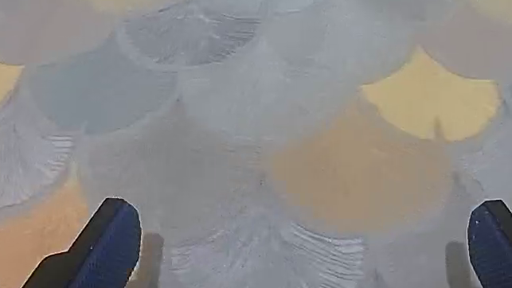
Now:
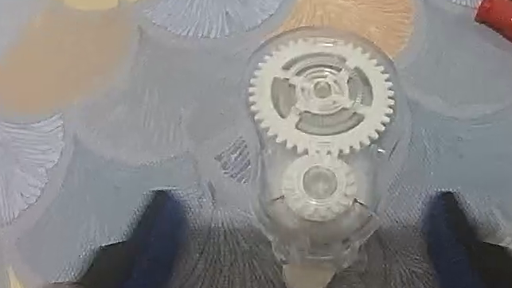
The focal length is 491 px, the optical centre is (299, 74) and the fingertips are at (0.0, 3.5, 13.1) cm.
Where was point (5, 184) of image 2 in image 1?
out of view
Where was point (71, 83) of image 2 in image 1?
[377, 208]
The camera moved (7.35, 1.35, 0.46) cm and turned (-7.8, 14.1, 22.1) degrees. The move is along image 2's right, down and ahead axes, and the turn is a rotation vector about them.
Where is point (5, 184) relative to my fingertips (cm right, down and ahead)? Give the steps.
In image 1: out of view, so can't triangulate
Depth ≈ 12.6 cm
Right of the camera ≈ -8.8 cm
Down from the camera ≈ 3.3 cm
From the fingertips = (right, down, depth) - fingertips = (-8.8, 3.3, 12.6) - (0.0, 3.5, 13.1) = (-8.8, -0.2, -0.5) cm
Is that point where the fingertips would close? no
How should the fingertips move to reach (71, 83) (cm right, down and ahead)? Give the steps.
In image 1: (377, 208)
Lens distortion: too large to triangulate
Depth ≈ 14.9 cm
Right of the camera ≈ -7.5 cm
Down from the camera ≈ 0.3 cm
From the fingertips = (right, down, depth) - fingertips = (-7.5, 0.3, 14.9) - (0.0, 3.5, 13.1) = (-7.5, -3.2, 1.8) cm
Is that point where the fingertips would close? no
